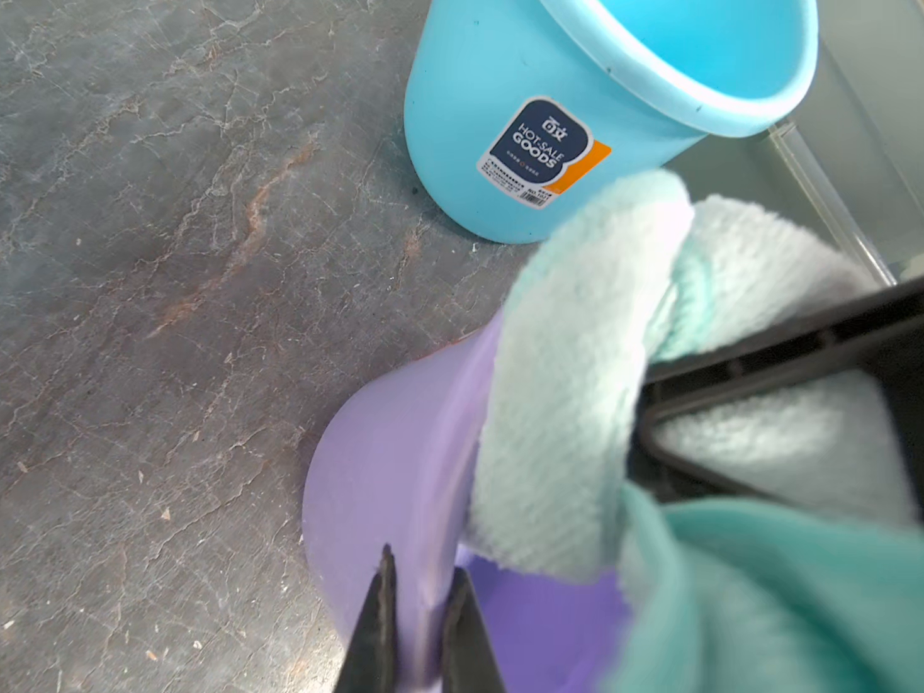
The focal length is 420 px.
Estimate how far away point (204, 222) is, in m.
0.28
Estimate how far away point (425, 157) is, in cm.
30.5
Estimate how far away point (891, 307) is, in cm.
7.7
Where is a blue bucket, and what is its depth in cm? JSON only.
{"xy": [558, 95], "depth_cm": 20.6}
